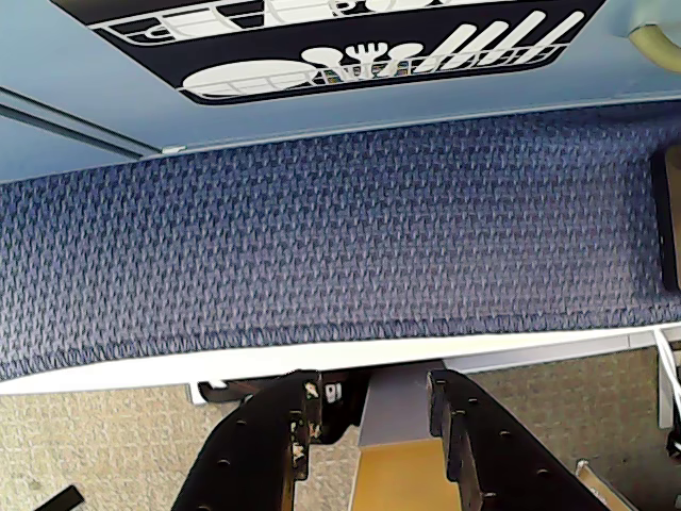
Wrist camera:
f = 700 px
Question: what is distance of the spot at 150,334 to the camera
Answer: approx. 292mm

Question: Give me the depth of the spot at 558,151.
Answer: approx. 279mm

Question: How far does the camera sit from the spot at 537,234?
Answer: approx. 284mm

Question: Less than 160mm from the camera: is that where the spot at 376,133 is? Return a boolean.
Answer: false

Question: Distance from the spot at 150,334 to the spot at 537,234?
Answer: approx. 167mm

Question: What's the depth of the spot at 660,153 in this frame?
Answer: approx. 279mm

